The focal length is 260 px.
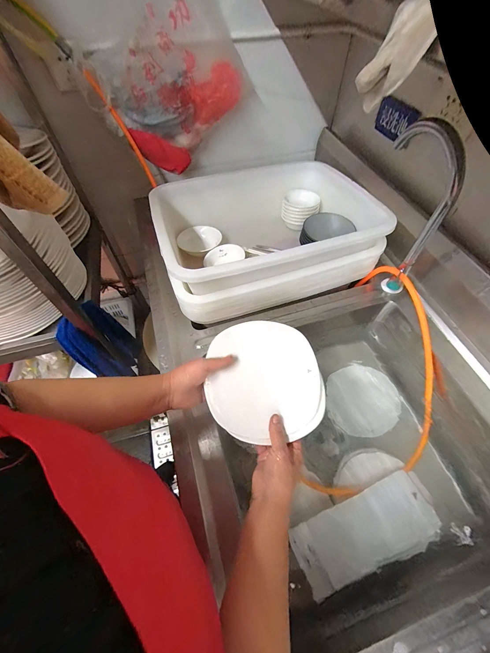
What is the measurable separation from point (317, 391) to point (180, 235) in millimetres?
596

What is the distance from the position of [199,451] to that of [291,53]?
106.6 cm

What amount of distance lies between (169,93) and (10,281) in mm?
591

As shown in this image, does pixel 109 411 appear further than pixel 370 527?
No

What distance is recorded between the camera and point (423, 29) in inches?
10.00

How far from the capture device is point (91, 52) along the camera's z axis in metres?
0.586

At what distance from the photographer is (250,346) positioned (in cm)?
46.6

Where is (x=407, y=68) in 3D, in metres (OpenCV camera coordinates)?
(0.171, -0.271, 0.275)

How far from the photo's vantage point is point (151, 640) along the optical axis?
6.79 inches

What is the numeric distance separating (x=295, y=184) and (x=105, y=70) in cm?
53.0

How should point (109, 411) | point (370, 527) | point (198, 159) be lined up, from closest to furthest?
point (109, 411) < point (370, 527) < point (198, 159)

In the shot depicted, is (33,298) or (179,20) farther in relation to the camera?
(179,20)

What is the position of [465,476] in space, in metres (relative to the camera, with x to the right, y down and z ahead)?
(0.448, 0.303, 0.530)

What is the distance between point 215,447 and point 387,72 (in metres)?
0.590

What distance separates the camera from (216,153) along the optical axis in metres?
0.857

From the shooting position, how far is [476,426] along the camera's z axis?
536 mm

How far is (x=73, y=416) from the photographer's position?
329 mm

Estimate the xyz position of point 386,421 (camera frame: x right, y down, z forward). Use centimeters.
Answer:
(34.3, 23.1, 63.3)

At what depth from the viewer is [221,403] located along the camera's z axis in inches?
16.76

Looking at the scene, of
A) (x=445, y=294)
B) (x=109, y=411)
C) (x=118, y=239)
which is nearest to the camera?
(x=109, y=411)

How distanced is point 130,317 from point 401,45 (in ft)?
4.285

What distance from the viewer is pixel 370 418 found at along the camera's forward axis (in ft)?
2.087

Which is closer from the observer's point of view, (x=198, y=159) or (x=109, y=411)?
(x=109, y=411)
